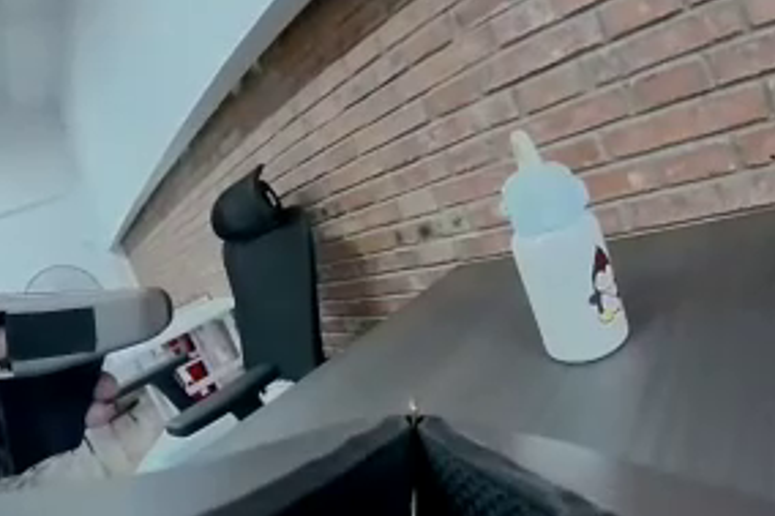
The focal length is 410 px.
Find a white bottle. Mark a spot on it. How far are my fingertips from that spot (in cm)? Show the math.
Where the fingertips would meet: pixel (398, 408), depth ≈ 10.7 cm
White bottle: pixel (560, 255), depth ≈ 34.7 cm
Ahead = object depth − fingertip depth = 34.7 − 10.7 = 24.0 cm
Right of the fingertips ≈ 12.7 cm
Down from the fingertips ≈ -1.8 cm
Distance = √(ahead² + right² + down²) = √(24.0² + 12.7² + (-1.8)²) = 27.2 cm
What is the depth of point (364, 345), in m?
0.642
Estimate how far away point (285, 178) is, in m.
1.212
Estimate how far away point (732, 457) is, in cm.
19.7
